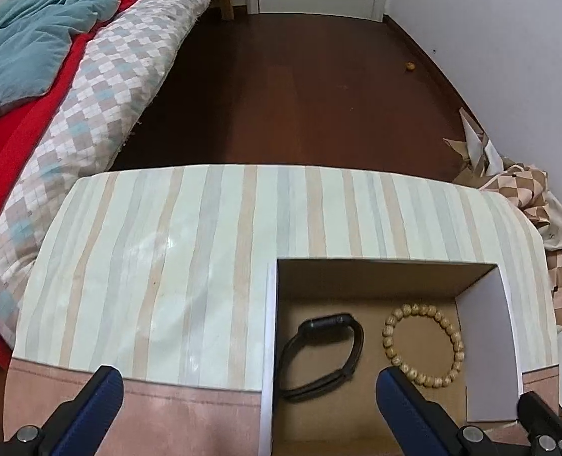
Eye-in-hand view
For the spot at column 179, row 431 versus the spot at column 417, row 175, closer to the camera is the spot at column 179, row 431.
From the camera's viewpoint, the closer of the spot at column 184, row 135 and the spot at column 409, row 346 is the spot at column 409, row 346.
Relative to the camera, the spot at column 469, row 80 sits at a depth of 103.2 centimeters.
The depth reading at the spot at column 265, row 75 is 123.1 centimeters.
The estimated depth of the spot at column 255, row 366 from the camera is 21.3 centimeters.
